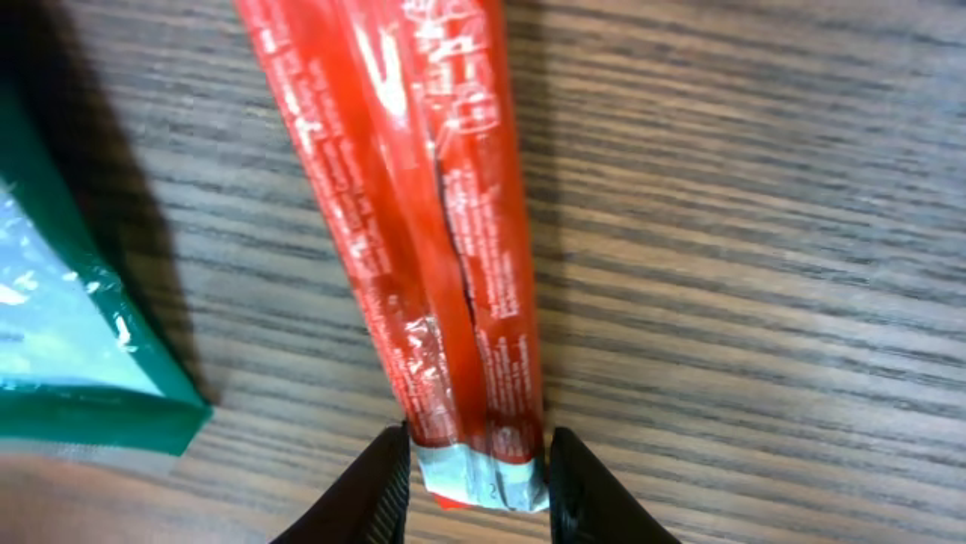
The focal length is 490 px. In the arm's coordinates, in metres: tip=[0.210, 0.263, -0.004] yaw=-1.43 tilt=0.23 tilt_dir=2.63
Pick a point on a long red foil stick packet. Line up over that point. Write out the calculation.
Long red foil stick packet: at (438, 227)
Going straight down, the gripper lands at: (477, 450)
Gap right in the image ≈ -0.006 m
Gap up in the image ≈ 0.048 m
Image right, in the arm's axes = (cos(yaw), sin(yaw)) = (cos(-1.43), sin(-1.43)) = (0.140, -0.990)
Image up, in the arm's axes = (-sin(yaw), cos(yaw)) = (0.990, 0.140)
Move = gap right · image right + gap up · image up = -0.006 · (0.140, -0.990) + 0.048 · (0.990, 0.140) = (0.047, 0.013) m
Goal = tip + move = (0.210, 0.263) + (0.047, 0.013) = (0.257, 0.276) m
Distance to move = √(0.047² + 0.013²) = 0.049 m
Lined up before the move (within 0.02 m)? 0.049 ≥ 0.02, so no
